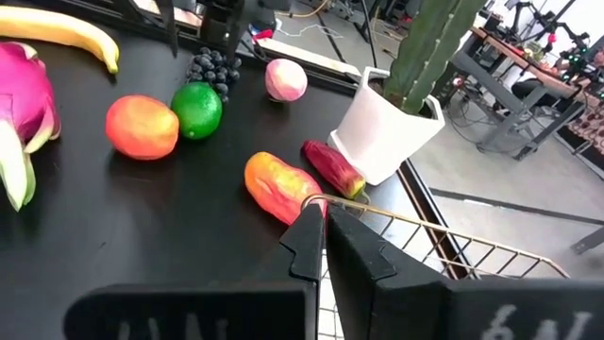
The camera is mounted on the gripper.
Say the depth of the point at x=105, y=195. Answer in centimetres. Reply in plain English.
Measured from the camera, the point at x=105, y=195 is 31.2cm away.
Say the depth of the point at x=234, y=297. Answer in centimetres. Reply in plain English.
Measured from the camera, the point at x=234, y=297 is 3.5cm away.
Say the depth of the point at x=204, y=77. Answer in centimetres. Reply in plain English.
Measured from the camera, the point at x=204, y=77 is 49.2cm away.
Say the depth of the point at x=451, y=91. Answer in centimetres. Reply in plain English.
Measured from the camera, the point at x=451, y=91 is 347.6cm away.
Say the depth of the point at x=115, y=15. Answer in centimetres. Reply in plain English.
Measured from the camera, the point at x=115, y=15 is 55.0cm away.
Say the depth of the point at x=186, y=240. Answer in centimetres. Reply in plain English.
Measured from the camera, the point at x=186, y=240 is 31.2cm away.
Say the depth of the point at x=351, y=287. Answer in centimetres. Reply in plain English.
The image puts the point at x=351, y=287 at a depth of 7.2cm.
